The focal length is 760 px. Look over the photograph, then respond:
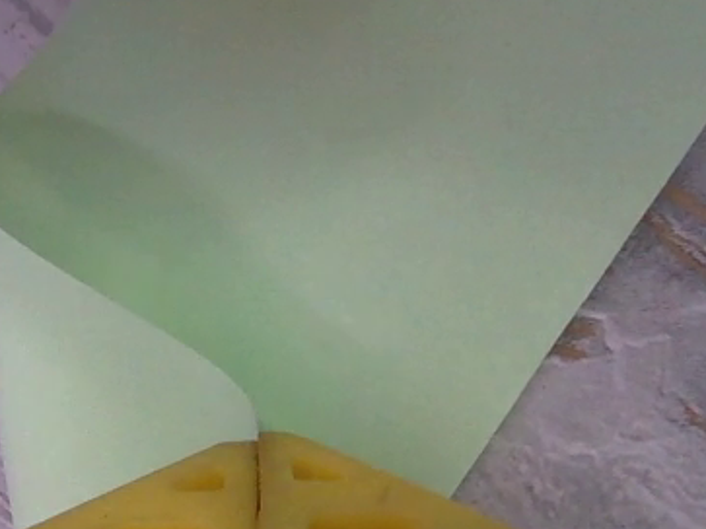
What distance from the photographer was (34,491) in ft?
0.436

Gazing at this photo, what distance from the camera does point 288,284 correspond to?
118 millimetres

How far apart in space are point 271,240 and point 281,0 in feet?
0.123

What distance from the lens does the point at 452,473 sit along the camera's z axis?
0.366 feet

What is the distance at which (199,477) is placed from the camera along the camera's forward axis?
82 mm

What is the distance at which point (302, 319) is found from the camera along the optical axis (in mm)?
117

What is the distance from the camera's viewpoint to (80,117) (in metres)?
0.128

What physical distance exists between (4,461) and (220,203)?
64mm

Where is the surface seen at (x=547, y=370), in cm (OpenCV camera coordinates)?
(2.5, 1.4, 10.7)

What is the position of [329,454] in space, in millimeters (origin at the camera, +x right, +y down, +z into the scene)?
(-3, 21, 88)

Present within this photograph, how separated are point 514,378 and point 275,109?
52mm

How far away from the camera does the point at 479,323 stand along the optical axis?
0.109 meters

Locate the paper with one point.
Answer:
(403,111)

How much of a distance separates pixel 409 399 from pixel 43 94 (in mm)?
83

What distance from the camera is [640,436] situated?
10.4cm

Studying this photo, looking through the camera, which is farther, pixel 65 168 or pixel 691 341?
pixel 65 168

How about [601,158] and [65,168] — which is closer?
[601,158]

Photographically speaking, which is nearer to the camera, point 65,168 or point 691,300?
point 691,300
